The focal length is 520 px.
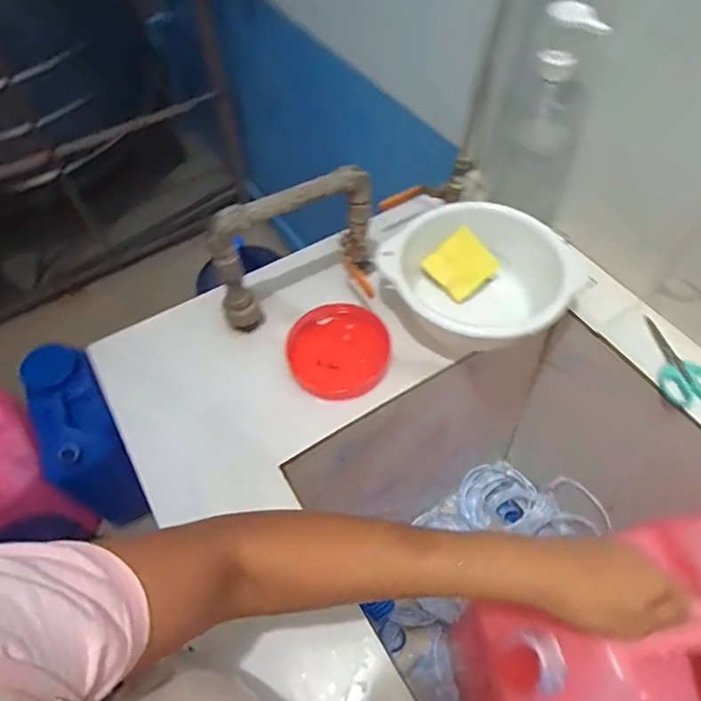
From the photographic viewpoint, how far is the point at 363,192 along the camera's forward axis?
588 millimetres

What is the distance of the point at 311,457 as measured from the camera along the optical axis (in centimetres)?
58.3

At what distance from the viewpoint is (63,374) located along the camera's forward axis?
1.109m

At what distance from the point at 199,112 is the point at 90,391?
39.86 inches

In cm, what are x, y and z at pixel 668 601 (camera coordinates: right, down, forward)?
(20.9, 16.5, 34.1)

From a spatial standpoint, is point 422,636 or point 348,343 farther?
point 422,636

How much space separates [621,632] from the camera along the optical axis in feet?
1.110

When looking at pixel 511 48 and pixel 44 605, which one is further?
pixel 511 48

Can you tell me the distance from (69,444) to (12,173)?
822mm

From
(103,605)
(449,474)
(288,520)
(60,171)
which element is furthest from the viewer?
(60,171)

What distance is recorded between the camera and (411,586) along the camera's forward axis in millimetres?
347

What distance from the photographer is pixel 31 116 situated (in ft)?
4.530

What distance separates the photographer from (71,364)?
1.125 metres

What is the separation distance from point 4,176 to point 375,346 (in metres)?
1.291

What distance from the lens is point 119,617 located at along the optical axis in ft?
0.809

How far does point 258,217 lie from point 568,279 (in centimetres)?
34.5

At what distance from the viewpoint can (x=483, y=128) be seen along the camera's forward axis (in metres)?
0.717

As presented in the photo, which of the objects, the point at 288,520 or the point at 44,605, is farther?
the point at 288,520

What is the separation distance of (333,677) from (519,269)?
1.597ft

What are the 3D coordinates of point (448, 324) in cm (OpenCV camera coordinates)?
(10.7, -2.9, 56.8)

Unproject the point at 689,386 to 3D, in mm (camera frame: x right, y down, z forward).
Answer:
(379, 40, 580)

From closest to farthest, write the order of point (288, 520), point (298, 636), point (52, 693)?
point (52, 693) < point (288, 520) < point (298, 636)

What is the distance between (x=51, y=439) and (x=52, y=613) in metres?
0.972
